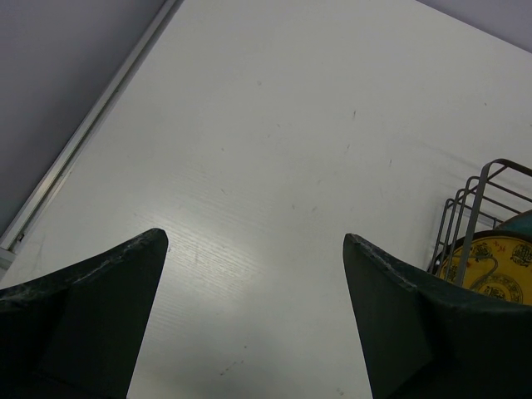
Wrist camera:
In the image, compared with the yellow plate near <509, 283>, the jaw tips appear higher.
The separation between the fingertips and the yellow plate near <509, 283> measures 13.1 inches.
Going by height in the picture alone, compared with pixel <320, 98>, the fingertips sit lower.
